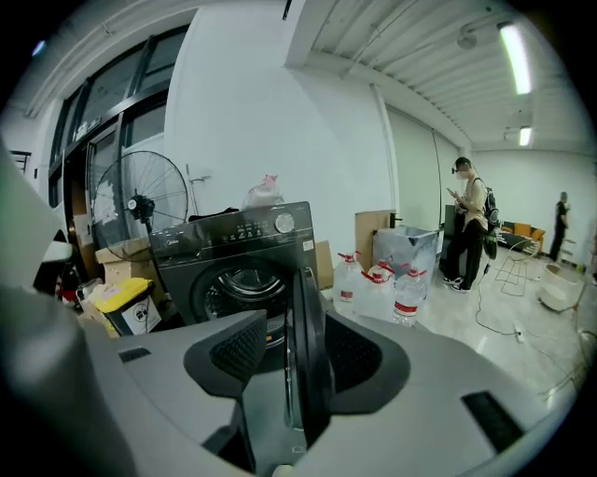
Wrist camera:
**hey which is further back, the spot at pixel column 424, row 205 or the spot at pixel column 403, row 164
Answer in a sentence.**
The spot at pixel column 424, row 205 is more distant.

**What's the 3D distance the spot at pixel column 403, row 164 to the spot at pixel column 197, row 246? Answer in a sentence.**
The distance is about 237.0 cm.

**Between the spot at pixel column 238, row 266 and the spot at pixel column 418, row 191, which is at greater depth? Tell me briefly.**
The spot at pixel column 418, row 191.

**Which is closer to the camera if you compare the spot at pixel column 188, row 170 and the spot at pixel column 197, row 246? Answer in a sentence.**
It's the spot at pixel column 197, row 246.

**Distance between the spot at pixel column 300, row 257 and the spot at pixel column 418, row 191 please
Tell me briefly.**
roughly 234.0 cm

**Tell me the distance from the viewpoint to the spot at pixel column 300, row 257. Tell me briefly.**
Depth: 50.6 cm.

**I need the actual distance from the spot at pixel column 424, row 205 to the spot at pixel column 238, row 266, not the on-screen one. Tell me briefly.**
Around 273.3 cm.

